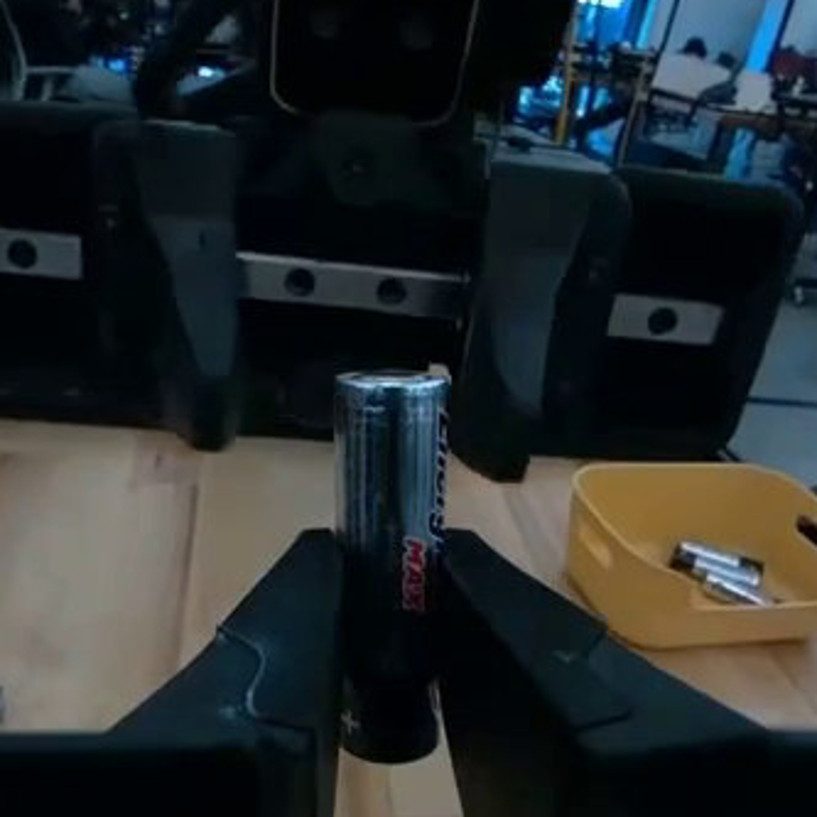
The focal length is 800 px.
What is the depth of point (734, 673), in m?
0.42
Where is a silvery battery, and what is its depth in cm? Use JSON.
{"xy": [393, 509], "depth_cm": 9.6}
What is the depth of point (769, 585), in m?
0.48
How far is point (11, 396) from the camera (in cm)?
56.2
